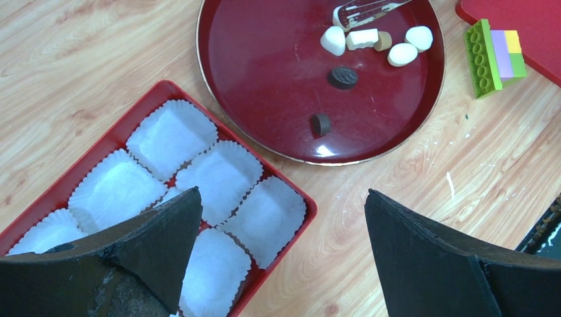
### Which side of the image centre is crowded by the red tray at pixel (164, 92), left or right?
Left

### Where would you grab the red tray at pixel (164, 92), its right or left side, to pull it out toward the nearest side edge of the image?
Left

